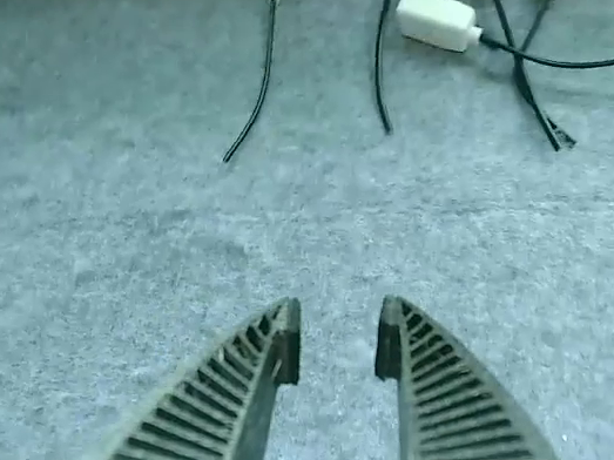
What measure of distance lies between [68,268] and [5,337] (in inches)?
1.88

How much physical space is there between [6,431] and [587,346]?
0.983 feet

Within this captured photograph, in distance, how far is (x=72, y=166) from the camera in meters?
0.339

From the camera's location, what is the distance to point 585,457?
0.812ft

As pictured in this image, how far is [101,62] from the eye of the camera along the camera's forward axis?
367 mm

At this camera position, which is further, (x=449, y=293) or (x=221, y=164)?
(x=221, y=164)

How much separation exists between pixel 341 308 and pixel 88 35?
26.2 cm

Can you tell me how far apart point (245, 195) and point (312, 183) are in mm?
41

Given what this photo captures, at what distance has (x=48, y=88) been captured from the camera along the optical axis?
364mm

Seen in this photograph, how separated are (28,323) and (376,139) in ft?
0.733

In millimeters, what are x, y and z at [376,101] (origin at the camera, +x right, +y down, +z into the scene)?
(44, -82, 334)

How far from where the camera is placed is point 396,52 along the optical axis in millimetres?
346

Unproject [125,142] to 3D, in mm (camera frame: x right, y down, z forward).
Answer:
(-114, -55, 341)

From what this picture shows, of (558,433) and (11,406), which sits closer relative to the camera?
(558,433)

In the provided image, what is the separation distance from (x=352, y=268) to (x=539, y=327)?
10.3 centimetres

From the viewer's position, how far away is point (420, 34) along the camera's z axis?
345 mm

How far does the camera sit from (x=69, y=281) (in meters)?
0.310

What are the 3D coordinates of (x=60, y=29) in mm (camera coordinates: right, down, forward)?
(-173, -141, 381)

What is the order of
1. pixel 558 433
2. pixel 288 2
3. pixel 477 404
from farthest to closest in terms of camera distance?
1. pixel 288 2
2. pixel 558 433
3. pixel 477 404

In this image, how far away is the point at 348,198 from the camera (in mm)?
311

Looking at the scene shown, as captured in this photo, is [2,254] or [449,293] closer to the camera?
[449,293]

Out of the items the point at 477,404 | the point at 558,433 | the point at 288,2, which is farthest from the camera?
the point at 288,2

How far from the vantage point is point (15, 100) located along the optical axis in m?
0.362
